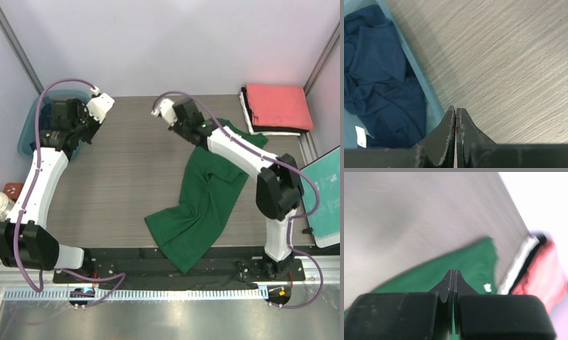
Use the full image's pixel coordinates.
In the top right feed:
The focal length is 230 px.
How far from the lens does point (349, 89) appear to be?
1.531 feet

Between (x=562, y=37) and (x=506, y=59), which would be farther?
(x=506, y=59)

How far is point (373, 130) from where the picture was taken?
1.532 feet

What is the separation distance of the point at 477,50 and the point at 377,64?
0.627 ft

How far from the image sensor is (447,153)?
0.078 metres

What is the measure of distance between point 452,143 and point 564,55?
0.307 m

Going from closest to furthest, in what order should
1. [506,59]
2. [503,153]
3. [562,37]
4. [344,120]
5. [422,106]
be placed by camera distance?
1. [503,153]
2. [562,37]
3. [506,59]
4. [422,106]
5. [344,120]

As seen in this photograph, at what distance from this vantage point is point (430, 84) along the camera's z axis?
441 mm

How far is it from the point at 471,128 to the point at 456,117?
0.020 m

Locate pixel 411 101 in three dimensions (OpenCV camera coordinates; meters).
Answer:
(-0.083, 0.033, 0.437)

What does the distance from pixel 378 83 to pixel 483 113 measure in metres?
0.216

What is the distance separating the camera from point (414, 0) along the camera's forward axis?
46.3 cm

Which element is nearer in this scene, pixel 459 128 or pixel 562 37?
pixel 459 128

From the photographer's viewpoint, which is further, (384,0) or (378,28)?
(384,0)

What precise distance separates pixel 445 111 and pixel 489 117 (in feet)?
0.277

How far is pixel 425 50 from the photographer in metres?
0.449

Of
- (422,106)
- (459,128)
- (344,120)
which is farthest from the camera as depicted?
(344,120)

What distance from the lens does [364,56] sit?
1.499 feet

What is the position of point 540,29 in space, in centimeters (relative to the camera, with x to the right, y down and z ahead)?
(13.4, -8.5, 35.6)

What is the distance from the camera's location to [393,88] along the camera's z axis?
455mm

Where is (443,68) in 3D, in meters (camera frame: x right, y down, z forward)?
(-0.024, -0.029, 0.431)

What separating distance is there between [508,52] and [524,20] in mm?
58

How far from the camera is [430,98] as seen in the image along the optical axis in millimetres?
351
